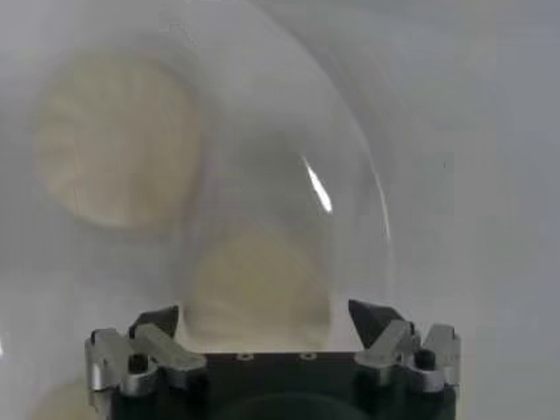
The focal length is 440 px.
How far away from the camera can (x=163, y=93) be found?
219 millimetres

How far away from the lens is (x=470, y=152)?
0.302 metres

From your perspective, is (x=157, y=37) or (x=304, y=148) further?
(x=304, y=148)

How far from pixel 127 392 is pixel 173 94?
14.6 centimetres

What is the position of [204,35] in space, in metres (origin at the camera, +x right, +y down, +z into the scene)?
(-0.040, -0.092, 0.226)

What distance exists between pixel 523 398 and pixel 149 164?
313 millimetres

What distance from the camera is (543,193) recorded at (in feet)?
1.082

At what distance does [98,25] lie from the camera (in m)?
0.206

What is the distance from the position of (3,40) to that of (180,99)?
0.085 meters

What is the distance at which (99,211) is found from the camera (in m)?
0.210

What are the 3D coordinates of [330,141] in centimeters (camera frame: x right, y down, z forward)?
(2.9, -3.9, 25.6)

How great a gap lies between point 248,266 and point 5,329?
128mm

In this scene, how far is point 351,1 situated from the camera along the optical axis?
26.3 centimetres

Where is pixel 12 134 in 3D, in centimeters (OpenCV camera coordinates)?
(-12.6, -3.6, 19.4)

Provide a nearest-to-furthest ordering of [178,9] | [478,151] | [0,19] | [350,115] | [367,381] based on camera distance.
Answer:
[367,381], [0,19], [178,9], [350,115], [478,151]

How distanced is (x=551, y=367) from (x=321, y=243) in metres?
0.221

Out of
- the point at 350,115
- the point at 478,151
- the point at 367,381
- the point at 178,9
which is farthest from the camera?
the point at 478,151

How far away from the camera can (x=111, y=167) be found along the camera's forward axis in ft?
0.693

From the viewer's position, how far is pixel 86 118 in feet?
0.676

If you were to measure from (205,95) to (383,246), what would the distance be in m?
0.140

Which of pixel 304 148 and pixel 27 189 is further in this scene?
pixel 304 148

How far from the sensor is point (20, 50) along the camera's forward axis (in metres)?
0.193

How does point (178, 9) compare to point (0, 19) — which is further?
point (178, 9)
